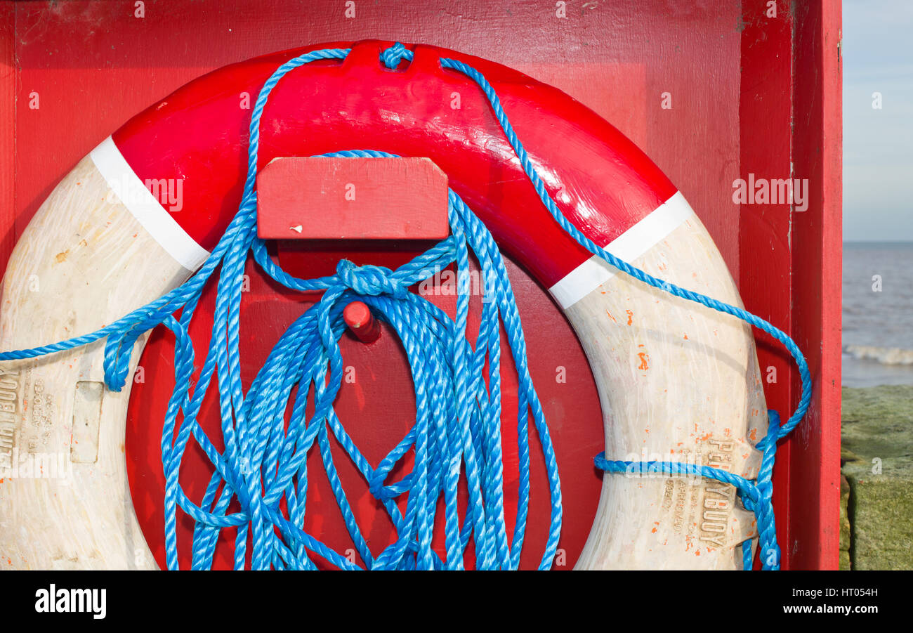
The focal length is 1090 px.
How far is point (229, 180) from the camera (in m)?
1.104
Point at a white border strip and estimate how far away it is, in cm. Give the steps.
Position in the image: (621, 249)
Edges: (556, 301), (687, 204)
Span in the image = sqrt((687 - 556)^2 + (301 - 204)^2) = 163 px
Physical span: about 16.5 cm
Distance from the camera = focal length * physical span / span in the image = 1090 * 16.5 / 163 = 110.3 cm
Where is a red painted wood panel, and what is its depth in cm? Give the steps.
Position in the image: (352, 198)
Edges: (256, 198), (447, 200)
Span in the image = sqrt((447 - 256)^2 + (200 - 198)^2) = 191 px
Physical span: about 18.0 cm
Distance from the camera = focal length * physical span / span in the image = 1090 * 18.0 / 191 = 102.7 cm
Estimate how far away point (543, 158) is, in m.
1.091
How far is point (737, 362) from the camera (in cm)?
109.4
